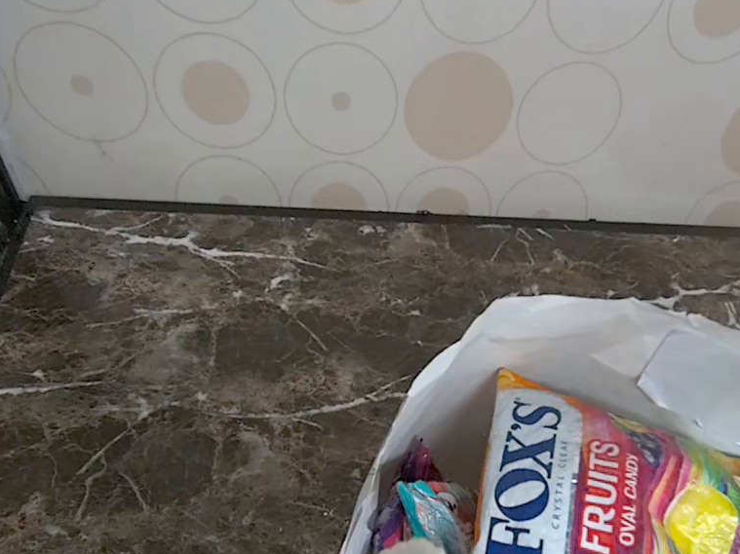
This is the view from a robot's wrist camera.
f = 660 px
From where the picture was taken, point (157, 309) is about 58.8 cm away.
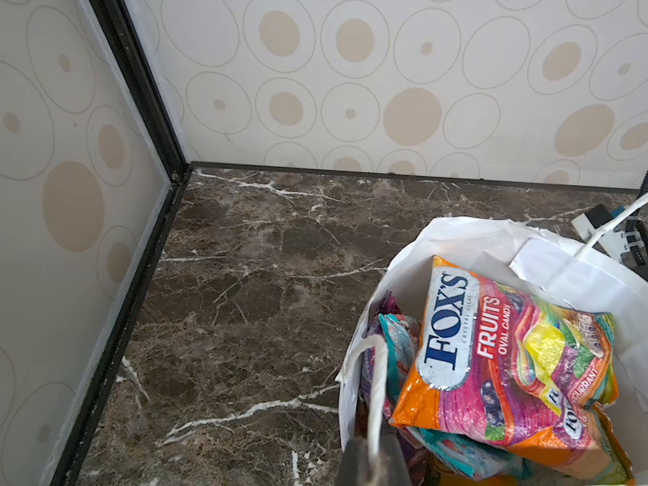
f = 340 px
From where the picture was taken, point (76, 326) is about 48.5 cm away.
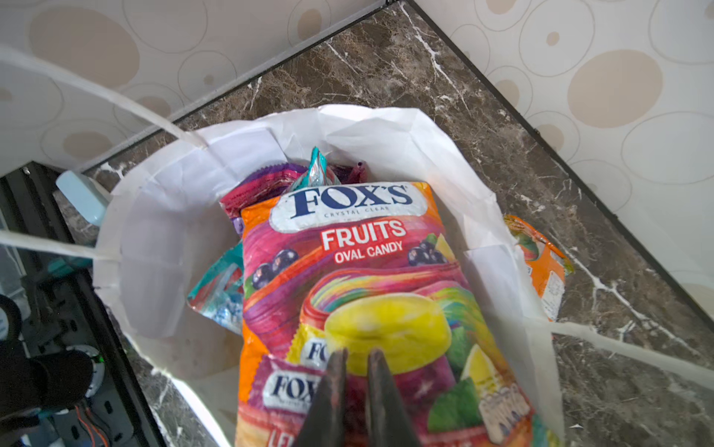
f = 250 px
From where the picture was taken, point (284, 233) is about 13.0 cm away.
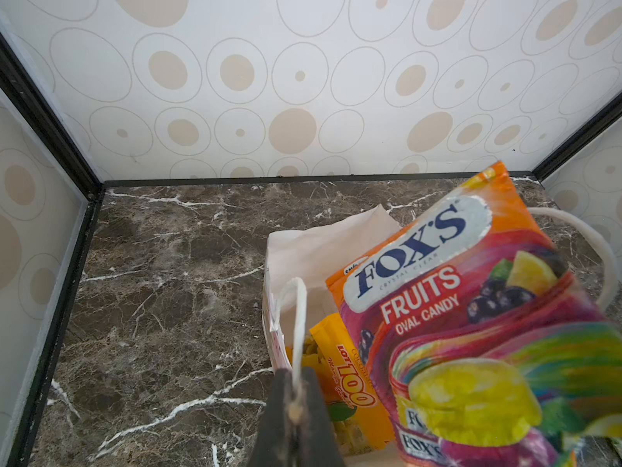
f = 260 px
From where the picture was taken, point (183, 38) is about 38.9 cm away.
